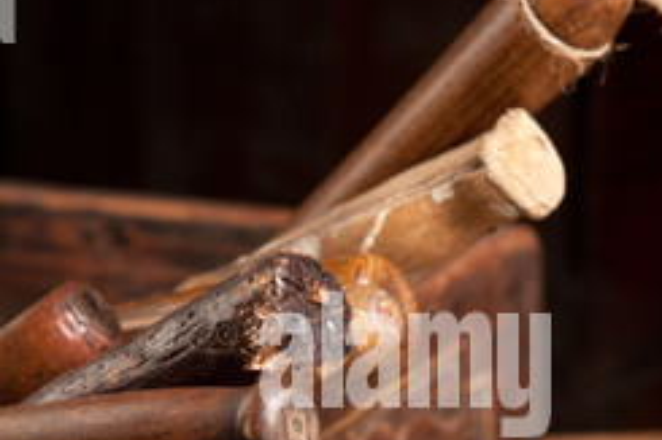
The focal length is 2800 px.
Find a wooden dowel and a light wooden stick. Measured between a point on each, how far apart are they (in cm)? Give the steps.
Wooden dowel: at (495, 66), depth ≈ 103.1 cm
Light wooden stick: at (433, 206), depth ≈ 100.5 cm
Offset in the image plane ≈ 5.8 cm
Depth offset = 103.1 − 100.5 = 2.6 cm
Distance = √(offset in the image plane² + depth offset²) = √(5.8² + 2.6²) = 6.4 cm
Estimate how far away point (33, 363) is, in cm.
101.5
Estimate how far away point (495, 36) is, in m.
1.028
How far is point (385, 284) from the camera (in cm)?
97.8
